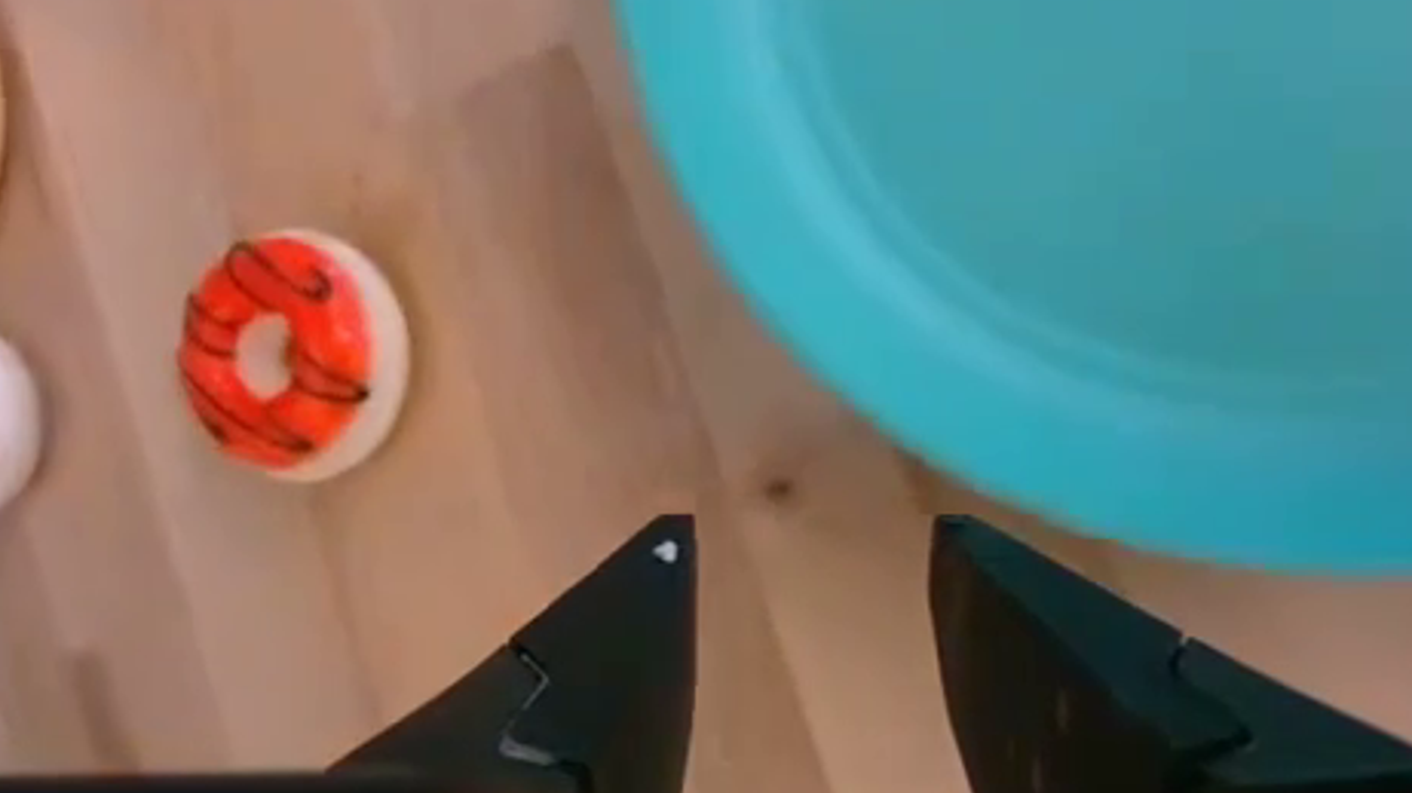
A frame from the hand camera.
- position of the red donut wrt camera, x forward, y right, z up, units millimetres?
= (193, -87, 9)
